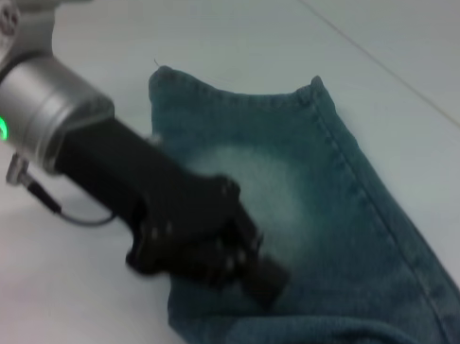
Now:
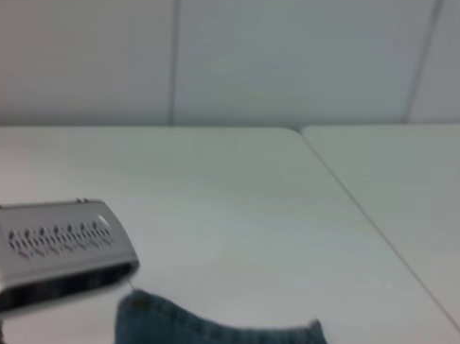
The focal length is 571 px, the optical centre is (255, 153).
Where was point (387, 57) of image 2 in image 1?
out of view
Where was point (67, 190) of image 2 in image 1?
hidden
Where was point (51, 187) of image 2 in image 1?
hidden
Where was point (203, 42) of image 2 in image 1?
out of view
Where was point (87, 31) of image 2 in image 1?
out of view
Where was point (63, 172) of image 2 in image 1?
hidden
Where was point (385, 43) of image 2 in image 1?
out of view
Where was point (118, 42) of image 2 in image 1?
out of view
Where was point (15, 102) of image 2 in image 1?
out of view
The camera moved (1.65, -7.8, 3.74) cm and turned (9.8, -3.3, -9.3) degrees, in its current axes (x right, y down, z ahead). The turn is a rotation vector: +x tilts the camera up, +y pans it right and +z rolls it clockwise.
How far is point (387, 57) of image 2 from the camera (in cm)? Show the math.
Match in image 1: out of view, so can't triangulate
Depth ≈ 85.0 cm
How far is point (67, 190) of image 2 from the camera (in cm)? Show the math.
Match in image 1: hidden, so can't triangulate
Depth ≈ 64.4 cm
